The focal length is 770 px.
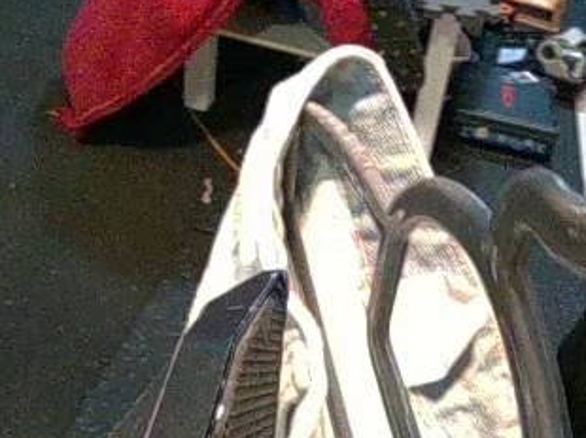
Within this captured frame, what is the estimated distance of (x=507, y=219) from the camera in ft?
0.33

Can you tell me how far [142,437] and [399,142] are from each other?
144 mm

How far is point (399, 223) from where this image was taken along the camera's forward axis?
164 mm

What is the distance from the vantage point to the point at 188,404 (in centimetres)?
8.2

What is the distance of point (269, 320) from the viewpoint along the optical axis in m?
0.10

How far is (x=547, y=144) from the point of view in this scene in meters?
1.50

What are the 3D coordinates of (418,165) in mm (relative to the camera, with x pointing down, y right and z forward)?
(-15, 35, 209)

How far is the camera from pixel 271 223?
0.18 m

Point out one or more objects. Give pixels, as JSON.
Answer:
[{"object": "grey hanger", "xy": [543, 427]}]

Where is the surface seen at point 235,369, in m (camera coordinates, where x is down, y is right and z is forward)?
(0.016, -0.006, 0.086)

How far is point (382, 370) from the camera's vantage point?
17.5 centimetres

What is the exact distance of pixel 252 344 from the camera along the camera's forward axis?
0.303ft
